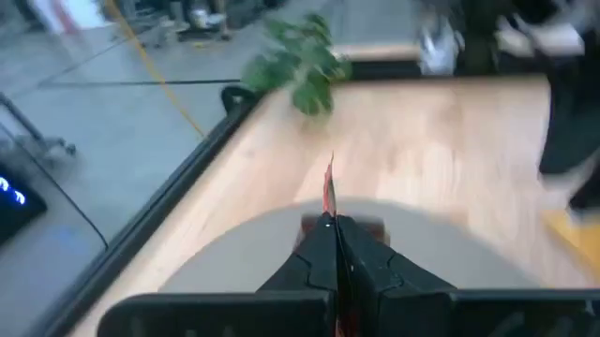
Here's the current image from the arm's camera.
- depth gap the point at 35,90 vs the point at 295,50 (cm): 326.4
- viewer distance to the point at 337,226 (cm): 9.6
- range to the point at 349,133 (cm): 44.6
